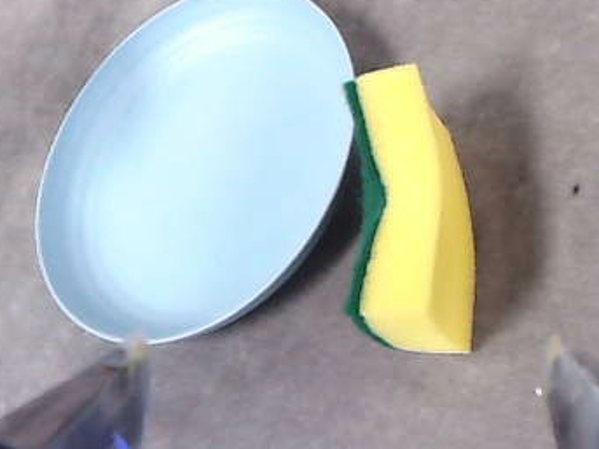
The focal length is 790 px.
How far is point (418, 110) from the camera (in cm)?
29.8
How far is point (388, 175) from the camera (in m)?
0.291
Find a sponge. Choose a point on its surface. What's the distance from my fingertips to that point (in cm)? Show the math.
Where the fingertips would meet: at (350, 361), depth ≈ 13.4 cm
Sponge: at (413, 290), depth ≈ 27.0 cm
Forward = object depth − fingertip depth = 27.0 − 13.4 = 13.6 cm
Right of the fingertips ≈ 2.1 cm
Down from the fingertips ≈ 0.2 cm
Total distance = √(forward² + right² + down²) = √(13.6² + 2.1² + 0.2²) = 13.8 cm
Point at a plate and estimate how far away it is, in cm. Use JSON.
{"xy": [194, 166], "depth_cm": 42.8}
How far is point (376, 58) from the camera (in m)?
0.400
